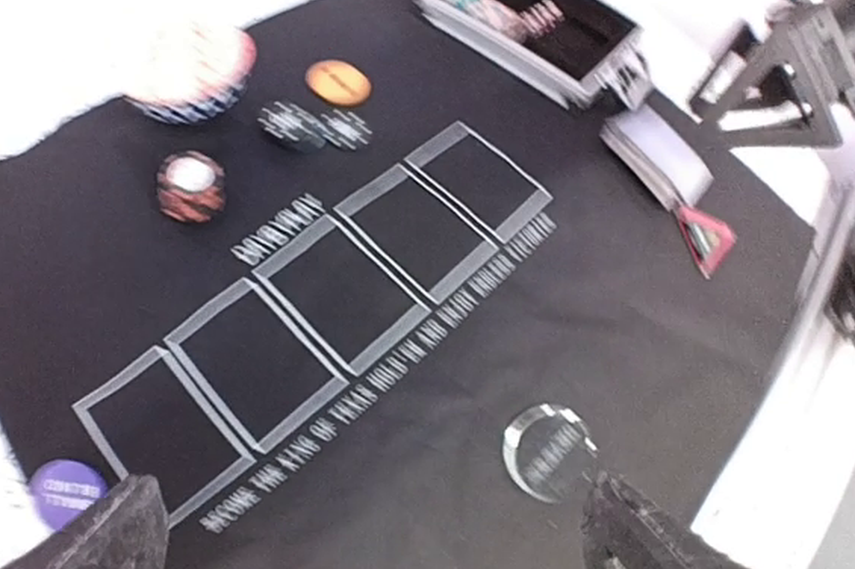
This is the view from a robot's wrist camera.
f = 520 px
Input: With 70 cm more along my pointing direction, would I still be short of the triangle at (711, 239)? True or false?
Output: false
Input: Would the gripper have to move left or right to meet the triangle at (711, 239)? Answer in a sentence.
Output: Compared with the jaws, the triangle at (711, 239) is off to the right.
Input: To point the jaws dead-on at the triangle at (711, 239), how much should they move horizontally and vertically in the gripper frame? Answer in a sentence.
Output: It's 30.7 cm to the right and 7.7 cm down in the gripper's frame.
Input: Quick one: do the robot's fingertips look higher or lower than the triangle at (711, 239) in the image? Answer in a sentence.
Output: The robot's fingertips are lower in the image.
